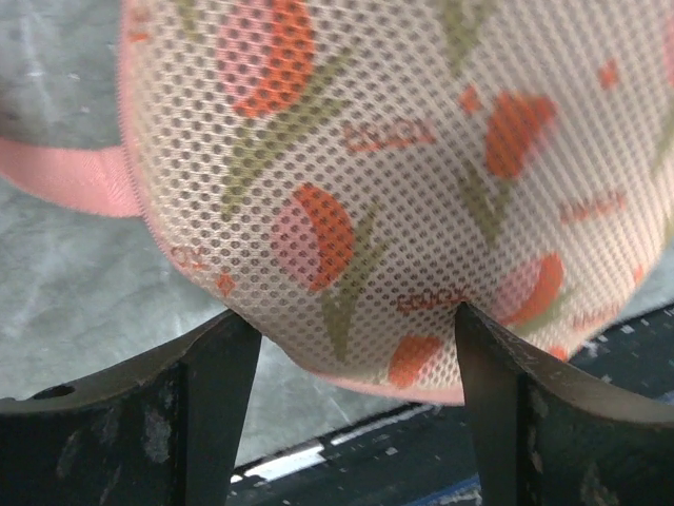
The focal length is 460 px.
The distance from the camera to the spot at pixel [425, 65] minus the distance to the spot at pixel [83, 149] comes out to -34 mm.
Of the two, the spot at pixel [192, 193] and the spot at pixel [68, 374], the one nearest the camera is the spot at pixel [192, 193].
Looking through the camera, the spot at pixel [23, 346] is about 163 mm away.
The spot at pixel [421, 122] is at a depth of 113 mm.
